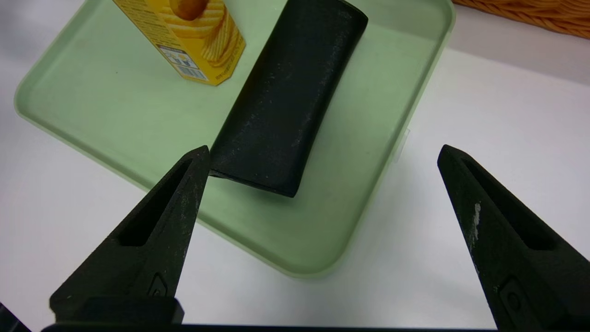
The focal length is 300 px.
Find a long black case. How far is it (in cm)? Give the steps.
Pixel: (288, 97)
Edges: (246, 81), (325, 114)
Apparent span = √((325 - 246)² + (114 - 81)²) = 86 px
Real span ≈ 6.7 cm
Distance from the camera = focal length × real span / apparent span = 300 × 6.7 / 86 = 23.4 cm
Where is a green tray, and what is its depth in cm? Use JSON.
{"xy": [115, 115], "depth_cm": 29.3}
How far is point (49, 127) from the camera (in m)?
0.303
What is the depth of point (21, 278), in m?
0.258
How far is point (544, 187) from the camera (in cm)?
20.6
